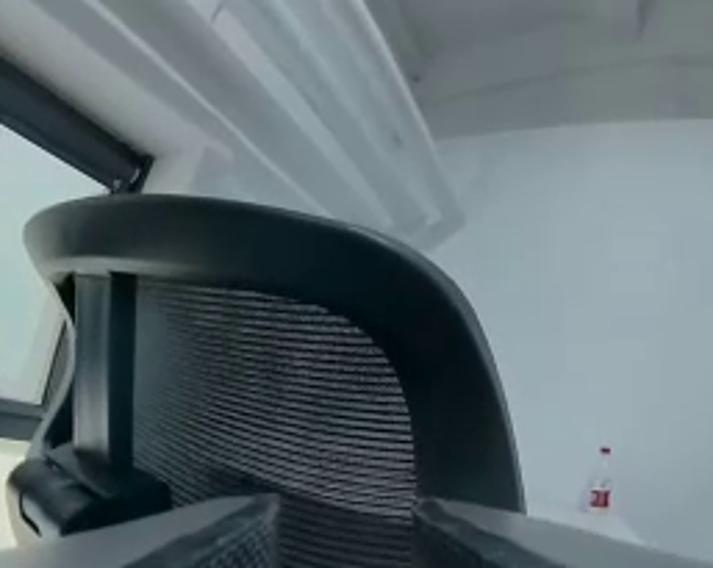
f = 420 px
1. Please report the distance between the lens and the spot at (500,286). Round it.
From the viewpoint of this photo, the spot at (500,286) is 1.66 m away.
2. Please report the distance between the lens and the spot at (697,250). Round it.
From the viewpoint of this photo, the spot at (697,250) is 1.35 m away.
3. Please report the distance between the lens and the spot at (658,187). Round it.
From the viewpoint of this photo, the spot at (658,187) is 1.49 m away.
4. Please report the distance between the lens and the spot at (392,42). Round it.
From the viewpoint of this photo, the spot at (392,42) is 2.15 m away.
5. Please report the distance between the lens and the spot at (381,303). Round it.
From the viewpoint of this photo, the spot at (381,303) is 0.13 m away.
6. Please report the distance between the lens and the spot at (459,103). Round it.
From the viewpoint of this photo, the spot at (459,103) is 2.11 m away.
